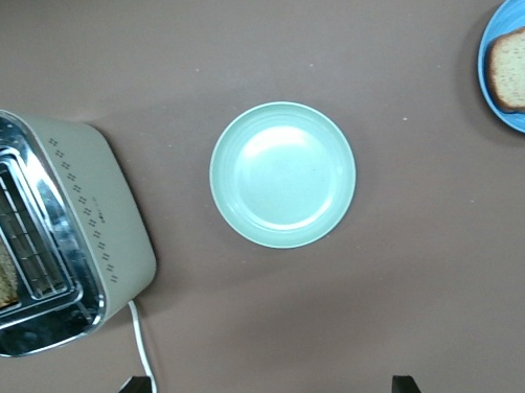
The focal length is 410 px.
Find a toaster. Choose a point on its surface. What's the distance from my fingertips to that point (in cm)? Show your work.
Where the fingertips would meet: at (273, 384), depth: about 16.4 cm
Toaster: at (43, 180), depth: about 39.7 cm
Ahead = object depth - fingertip depth = 39.7 - 16.4 = 23.3 cm
Right of the fingertips: about -24.3 cm
Down from the fingertips: about -11.3 cm
Total distance = sqrt(ahead^2 + right^2 + down^2) = sqrt(23.3^2 + (-24.3)^2 + (-11.3)^2) = 35.5 cm
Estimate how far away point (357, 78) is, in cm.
55.6
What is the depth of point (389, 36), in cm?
54.7
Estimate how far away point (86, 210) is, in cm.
43.6
